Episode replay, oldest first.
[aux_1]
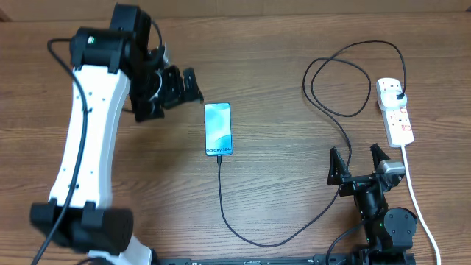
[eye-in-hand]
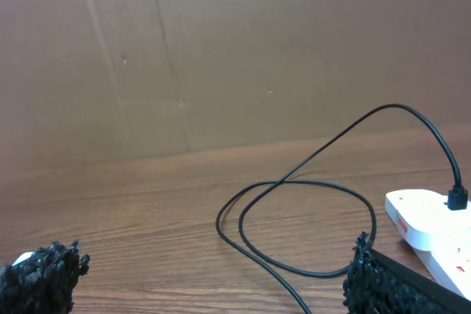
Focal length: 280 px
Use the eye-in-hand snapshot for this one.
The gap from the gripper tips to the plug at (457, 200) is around 0.281m.
